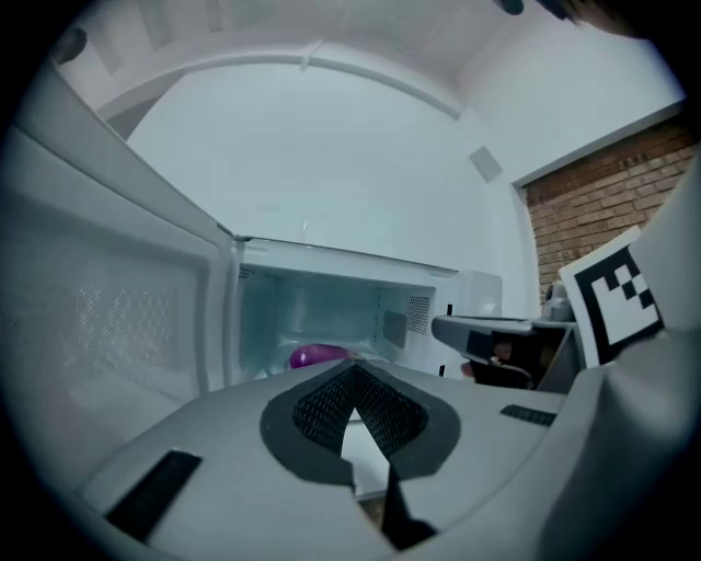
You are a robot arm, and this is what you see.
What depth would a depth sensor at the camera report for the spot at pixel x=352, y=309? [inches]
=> The spot at pixel x=352, y=309 sits about 19 inches away.
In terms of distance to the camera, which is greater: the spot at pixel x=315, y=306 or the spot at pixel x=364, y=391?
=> The spot at pixel x=315, y=306, I'd say.
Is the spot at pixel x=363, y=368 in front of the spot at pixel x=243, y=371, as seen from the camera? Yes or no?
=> Yes.
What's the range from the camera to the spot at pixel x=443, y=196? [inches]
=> I'd estimate 28 inches.
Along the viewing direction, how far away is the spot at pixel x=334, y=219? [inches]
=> Somewhere near 22 inches.
